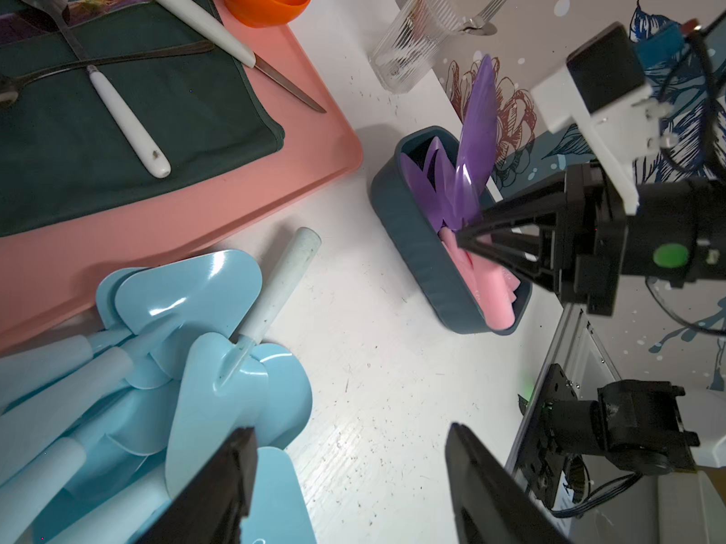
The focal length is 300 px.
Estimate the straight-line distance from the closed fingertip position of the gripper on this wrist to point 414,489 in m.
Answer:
0.250

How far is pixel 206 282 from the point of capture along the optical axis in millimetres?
216

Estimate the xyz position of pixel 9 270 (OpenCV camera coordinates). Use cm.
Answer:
(-20.4, -0.1, 16.9)

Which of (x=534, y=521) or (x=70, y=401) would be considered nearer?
(x=534, y=521)

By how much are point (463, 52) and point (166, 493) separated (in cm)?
76.7

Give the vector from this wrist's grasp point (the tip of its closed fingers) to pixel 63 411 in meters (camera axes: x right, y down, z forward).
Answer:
(-0.139, 0.014, 0.045)

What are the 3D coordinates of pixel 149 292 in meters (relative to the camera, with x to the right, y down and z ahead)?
(-0.137, 0.012, 0.191)

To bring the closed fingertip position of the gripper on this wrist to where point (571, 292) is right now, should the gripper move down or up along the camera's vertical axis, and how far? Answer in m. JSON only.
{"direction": "up", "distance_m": 0.036}

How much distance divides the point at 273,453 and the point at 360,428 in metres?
0.102

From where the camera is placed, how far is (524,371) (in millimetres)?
474

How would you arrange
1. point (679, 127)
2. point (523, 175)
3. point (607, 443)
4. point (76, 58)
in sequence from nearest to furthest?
point (76, 58), point (607, 443), point (679, 127), point (523, 175)

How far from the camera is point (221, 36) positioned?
0.947 feet

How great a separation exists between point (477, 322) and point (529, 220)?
0.154 metres

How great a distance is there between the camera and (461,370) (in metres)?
0.387

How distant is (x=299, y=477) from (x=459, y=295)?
0.735 ft

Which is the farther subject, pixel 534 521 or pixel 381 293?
pixel 381 293

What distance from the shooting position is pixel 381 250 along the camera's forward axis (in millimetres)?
365

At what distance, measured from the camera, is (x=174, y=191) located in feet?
0.773

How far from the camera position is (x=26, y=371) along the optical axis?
0.141 metres

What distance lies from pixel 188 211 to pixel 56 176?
7.8 centimetres

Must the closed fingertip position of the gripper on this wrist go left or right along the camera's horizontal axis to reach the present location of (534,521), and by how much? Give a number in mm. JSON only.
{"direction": "right", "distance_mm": 37}

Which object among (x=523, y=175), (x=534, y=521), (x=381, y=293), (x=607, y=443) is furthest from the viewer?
(x=523, y=175)

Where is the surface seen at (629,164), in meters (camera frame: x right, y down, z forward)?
(0.153, -0.058, 0.180)

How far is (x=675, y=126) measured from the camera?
1.593 feet

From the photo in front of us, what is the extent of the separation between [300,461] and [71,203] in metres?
0.232

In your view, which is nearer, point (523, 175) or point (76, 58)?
point (76, 58)

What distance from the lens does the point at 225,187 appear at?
0.264 m
